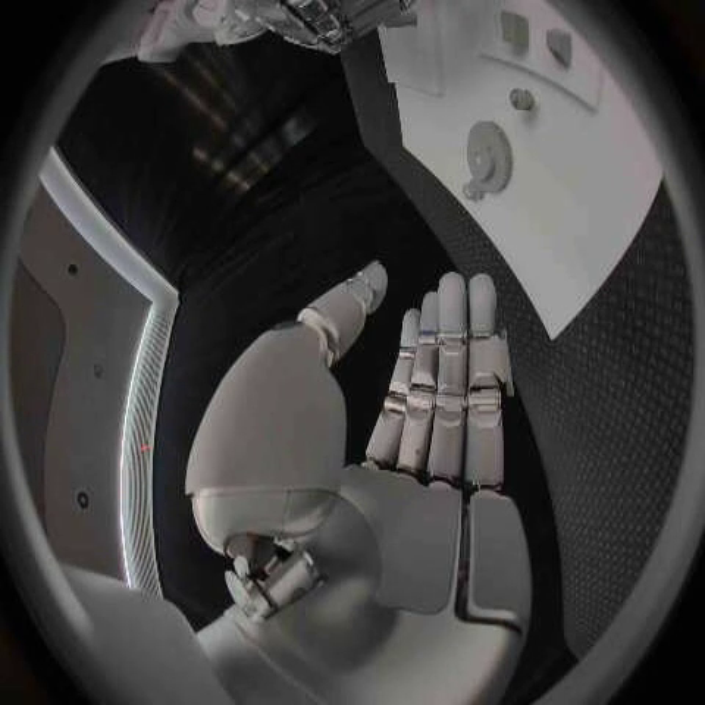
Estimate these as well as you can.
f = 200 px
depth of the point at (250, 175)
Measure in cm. 104.0
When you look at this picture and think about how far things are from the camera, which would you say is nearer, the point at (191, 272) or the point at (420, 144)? point at (420, 144)
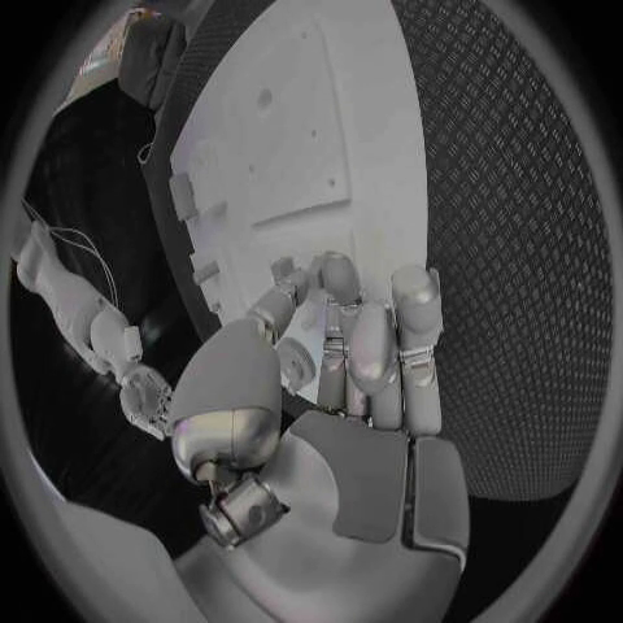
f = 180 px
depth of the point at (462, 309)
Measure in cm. 9.7
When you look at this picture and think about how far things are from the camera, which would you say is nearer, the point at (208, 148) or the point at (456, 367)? point at (456, 367)
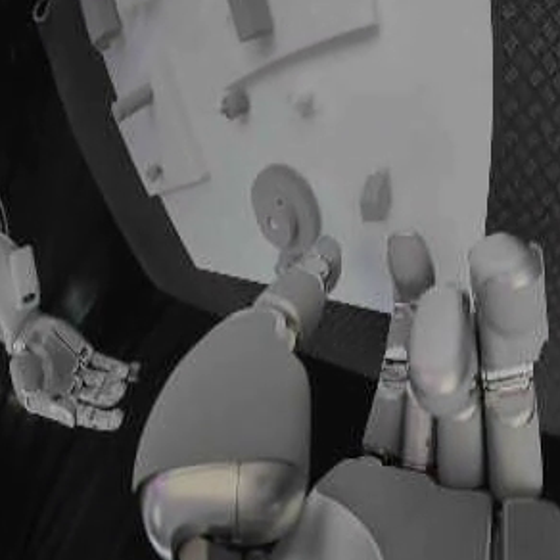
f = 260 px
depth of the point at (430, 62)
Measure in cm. 8.9
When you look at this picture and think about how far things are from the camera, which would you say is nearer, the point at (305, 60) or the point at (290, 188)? point at (305, 60)
